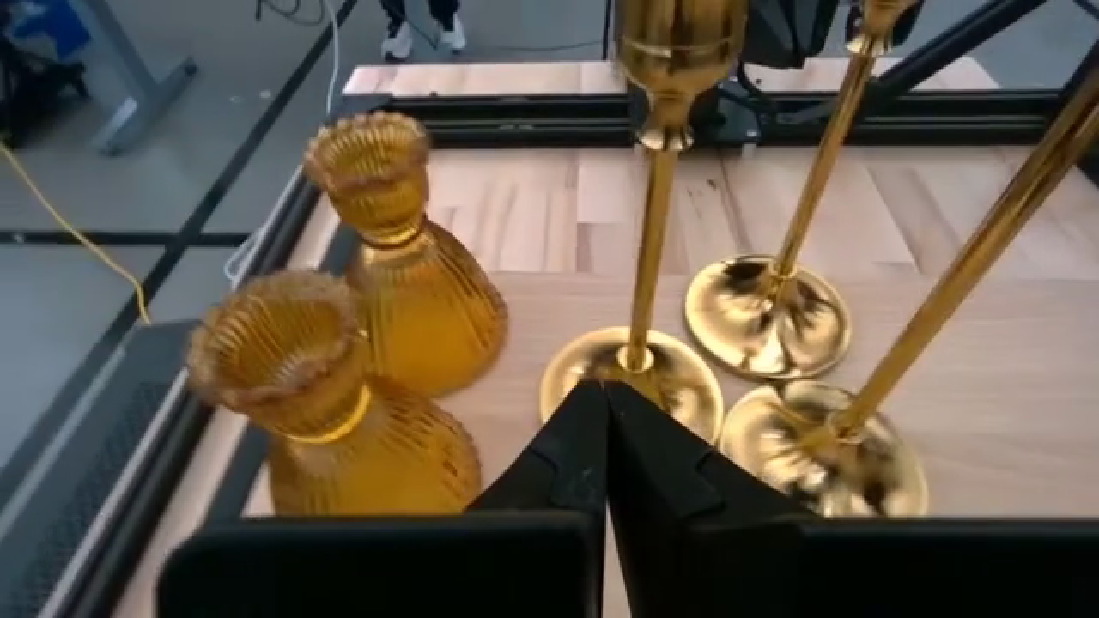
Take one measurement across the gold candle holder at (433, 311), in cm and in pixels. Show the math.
Actual size ≈ 10.3 cm
Opposite edges: (363, 115), (456, 388)
Size in pixels = √((456 - 363)² + (388 - 115)²) = 288 px
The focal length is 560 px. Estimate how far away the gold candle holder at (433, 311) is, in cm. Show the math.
Depth = focal length × actual size / size in pixels = 560 × 10.3 / 288 = 20.0 cm
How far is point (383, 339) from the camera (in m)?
0.202
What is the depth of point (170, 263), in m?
1.755
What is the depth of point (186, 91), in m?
2.458
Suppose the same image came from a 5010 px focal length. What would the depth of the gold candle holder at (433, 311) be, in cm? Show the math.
Depth = focal length × actual size / size in pixels = 5010 × 10.3 / 288 = 179.2 cm
